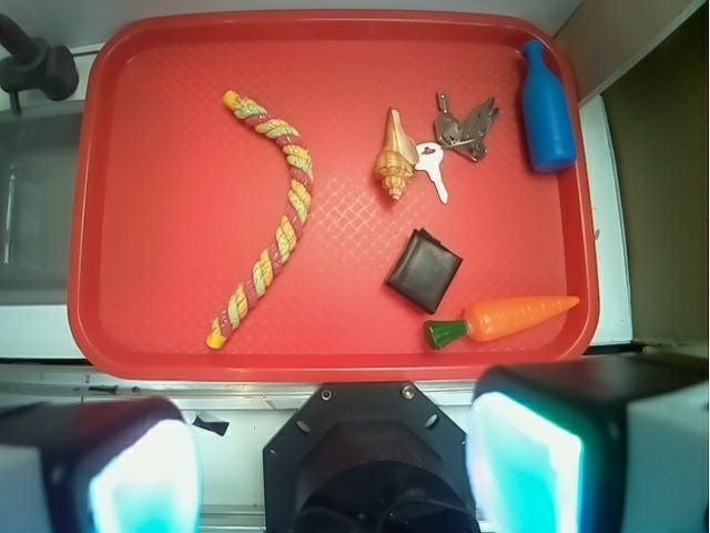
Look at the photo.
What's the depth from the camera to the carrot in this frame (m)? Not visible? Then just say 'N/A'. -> Somewhere near 0.262 meters.
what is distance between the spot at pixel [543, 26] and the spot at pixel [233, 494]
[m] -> Close to 0.480 meters.
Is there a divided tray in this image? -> no
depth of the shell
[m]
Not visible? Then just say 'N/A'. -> I'd estimate 0.262 meters.
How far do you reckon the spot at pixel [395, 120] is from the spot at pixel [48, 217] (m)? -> Roughly 0.299 meters in a straight line.
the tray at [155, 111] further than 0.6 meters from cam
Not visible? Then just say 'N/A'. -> no
